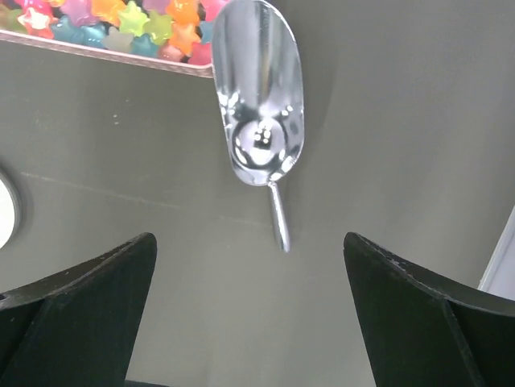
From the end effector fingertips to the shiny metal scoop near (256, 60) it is 13.0 centimeters.
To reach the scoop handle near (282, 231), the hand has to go right.
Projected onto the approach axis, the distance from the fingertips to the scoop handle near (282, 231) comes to 6.7 centimeters.
